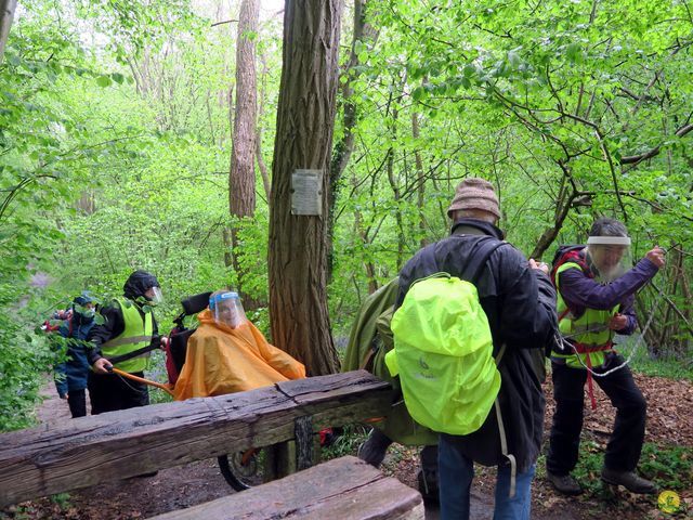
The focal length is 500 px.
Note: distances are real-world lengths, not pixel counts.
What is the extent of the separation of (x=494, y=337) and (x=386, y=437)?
64.8 inches

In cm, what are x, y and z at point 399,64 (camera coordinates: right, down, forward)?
(53, -197, 509)

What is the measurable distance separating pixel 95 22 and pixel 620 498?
9.85m

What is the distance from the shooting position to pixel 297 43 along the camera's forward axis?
413 centimetres

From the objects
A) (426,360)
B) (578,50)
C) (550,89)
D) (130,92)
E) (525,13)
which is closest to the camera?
(426,360)

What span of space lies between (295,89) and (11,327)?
2.93 meters

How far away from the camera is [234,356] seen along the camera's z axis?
161 inches

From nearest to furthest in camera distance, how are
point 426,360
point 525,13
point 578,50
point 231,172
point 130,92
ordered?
point 426,360 → point 578,50 → point 525,13 → point 231,172 → point 130,92

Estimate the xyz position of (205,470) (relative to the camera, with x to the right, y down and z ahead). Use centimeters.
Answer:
(-142, 212, 506)

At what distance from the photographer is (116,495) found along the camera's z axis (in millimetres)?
4648

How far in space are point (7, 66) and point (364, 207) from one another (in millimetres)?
3956

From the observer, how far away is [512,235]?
449 inches

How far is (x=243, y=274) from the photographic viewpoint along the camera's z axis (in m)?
7.95

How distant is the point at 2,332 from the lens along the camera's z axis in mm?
3838

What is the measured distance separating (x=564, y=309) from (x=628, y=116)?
6.80 meters

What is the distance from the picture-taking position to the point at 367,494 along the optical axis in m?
1.92

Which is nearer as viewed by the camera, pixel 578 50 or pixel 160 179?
pixel 578 50

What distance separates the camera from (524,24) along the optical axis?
17.4 feet

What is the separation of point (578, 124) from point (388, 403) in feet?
12.9

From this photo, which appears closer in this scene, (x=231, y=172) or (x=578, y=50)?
(x=578, y=50)

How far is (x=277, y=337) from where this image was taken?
4.53 meters

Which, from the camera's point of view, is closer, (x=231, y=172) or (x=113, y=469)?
(x=113, y=469)

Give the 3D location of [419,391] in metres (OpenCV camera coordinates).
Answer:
(0.33, 0.59, 2.25)
